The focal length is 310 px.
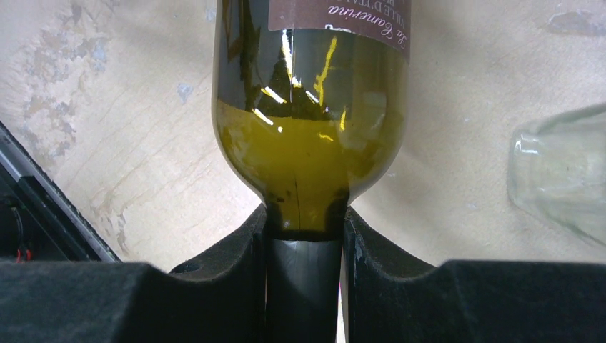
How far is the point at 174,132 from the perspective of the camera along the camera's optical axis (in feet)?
0.906

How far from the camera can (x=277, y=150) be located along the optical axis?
101 millimetres

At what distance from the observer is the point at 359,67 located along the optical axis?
99mm

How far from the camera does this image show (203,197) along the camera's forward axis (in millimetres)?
271

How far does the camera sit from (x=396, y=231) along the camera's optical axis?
0.717 ft

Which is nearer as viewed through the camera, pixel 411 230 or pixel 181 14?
pixel 411 230

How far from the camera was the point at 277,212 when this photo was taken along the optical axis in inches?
4.44

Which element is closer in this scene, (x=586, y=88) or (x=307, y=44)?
(x=307, y=44)

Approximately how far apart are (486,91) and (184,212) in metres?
0.255

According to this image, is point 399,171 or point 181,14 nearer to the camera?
point 399,171

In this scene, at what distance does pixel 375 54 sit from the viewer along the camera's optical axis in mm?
101

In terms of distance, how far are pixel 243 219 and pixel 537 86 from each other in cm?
22.5

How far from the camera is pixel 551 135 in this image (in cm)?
18.5

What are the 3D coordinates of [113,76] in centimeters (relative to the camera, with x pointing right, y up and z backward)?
(-18.8, 9.7, -29.5)

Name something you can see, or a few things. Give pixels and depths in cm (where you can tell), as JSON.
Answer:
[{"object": "shoulder", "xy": [307, 164], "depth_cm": 10.1}, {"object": "clear bottle", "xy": [560, 172]}]

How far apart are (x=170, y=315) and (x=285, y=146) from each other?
0.209 ft

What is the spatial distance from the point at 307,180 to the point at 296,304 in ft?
0.142

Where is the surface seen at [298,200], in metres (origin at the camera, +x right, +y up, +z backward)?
(-0.004, -0.008, -0.108)
